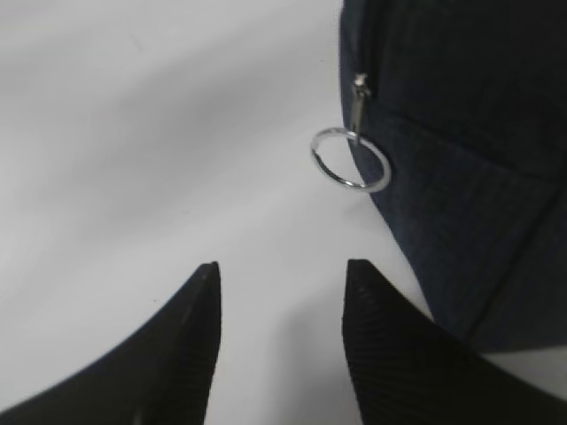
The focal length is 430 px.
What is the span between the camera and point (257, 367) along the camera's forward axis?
174 millimetres

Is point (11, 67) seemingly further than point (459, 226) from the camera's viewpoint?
Yes

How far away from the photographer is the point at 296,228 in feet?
0.691

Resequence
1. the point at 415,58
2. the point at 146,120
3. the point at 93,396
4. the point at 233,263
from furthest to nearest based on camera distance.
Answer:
the point at 146,120 > the point at 233,263 > the point at 415,58 > the point at 93,396

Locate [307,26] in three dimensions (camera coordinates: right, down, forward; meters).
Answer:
(0.016, -0.124, 0.316)

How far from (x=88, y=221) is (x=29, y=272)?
0.118 ft

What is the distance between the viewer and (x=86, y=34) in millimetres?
353

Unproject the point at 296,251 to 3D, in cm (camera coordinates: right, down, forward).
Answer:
(0.5, 2.6, 20.3)

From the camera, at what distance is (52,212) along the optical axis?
24.0 centimetres

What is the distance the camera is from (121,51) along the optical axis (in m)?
0.329

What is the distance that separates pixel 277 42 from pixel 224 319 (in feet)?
0.665

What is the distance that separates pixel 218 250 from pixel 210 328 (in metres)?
0.106

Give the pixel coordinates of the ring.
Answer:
[350, 159]

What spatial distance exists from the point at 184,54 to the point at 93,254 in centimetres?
16.5

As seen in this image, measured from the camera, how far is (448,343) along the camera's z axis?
3.10 inches

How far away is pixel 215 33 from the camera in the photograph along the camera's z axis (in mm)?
327

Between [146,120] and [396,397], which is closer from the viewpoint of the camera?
[396,397]

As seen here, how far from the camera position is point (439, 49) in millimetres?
94
